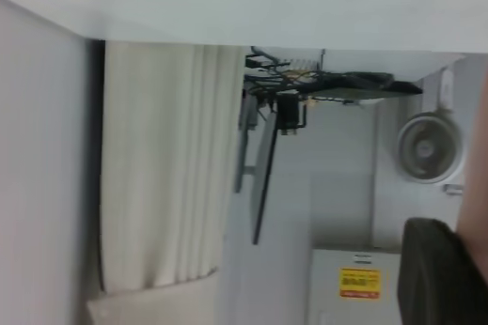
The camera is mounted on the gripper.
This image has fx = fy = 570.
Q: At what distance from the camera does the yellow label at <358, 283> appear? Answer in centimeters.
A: 235.4 centimeters.
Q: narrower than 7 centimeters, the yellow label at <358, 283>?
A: No.
